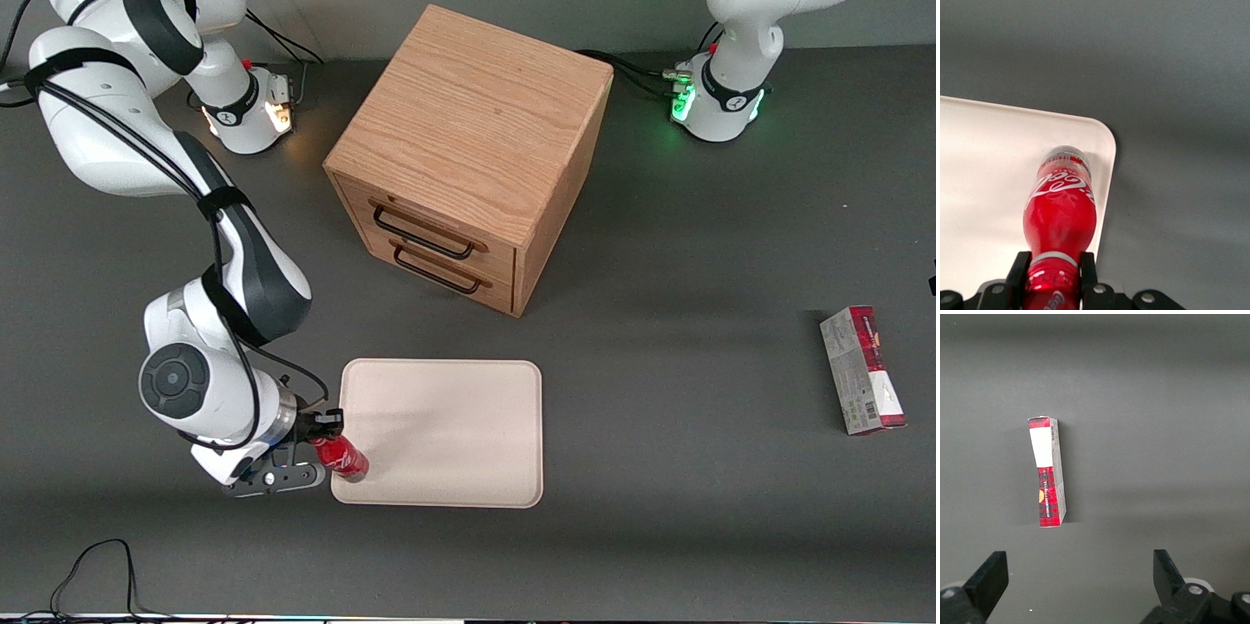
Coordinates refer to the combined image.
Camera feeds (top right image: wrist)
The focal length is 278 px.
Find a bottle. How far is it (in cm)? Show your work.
Position in the image: (1058, 216)
Edge pixels: (1026, 237), (1092, 237)
Apparent size = 1092 - 1026 = 66 px
Physical size ≈ 4.4 cm
Distance from the camera = focal length × physical size / apparent size = 278 × 4.4 / 66 = 18.5 cm
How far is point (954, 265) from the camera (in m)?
0.351
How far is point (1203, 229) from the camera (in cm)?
32.2
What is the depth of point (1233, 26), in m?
0.292
